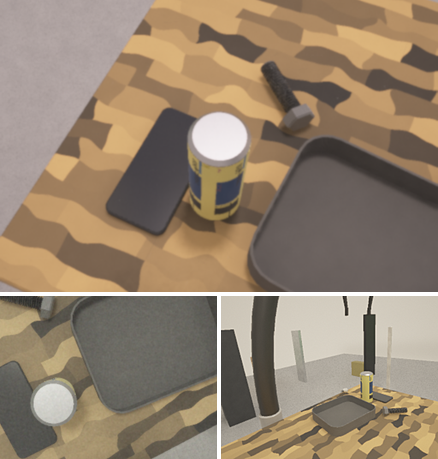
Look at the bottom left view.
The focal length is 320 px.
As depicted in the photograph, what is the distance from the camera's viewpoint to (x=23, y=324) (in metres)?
0.484

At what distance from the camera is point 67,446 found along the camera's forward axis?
19.47 inches

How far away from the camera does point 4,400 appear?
47.4 cm

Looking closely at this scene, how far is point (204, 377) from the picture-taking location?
49.9cm

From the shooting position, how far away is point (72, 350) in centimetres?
49.3
